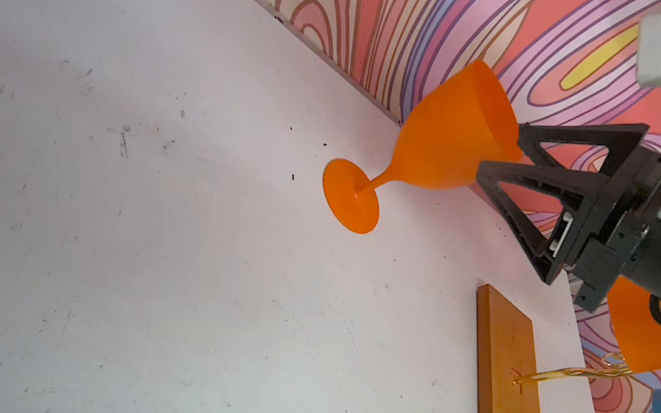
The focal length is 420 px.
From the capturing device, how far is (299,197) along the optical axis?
392mm

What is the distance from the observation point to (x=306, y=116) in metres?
0.44

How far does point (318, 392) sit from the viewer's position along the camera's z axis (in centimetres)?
32.1

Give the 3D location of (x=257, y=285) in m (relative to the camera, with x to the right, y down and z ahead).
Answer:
(-0.052, 0.057, 0.327)

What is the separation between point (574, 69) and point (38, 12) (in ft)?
1.73

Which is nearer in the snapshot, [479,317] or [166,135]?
[166,135]

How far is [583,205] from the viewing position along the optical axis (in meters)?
0.20

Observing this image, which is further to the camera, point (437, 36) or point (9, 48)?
point (437, 36)

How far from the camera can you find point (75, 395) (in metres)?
0.23

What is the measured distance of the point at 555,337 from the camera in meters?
0.65

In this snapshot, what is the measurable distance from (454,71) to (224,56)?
0.28 meters

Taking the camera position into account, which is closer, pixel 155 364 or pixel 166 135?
pixel 155 364

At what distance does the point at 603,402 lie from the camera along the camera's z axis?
0.71m

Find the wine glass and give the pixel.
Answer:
(427, 149)

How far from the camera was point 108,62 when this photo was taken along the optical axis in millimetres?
327

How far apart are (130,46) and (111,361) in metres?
0.20

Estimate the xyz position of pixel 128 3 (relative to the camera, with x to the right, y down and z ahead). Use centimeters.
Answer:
(-13.9, -13.3, 35.8)

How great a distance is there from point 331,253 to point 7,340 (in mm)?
225
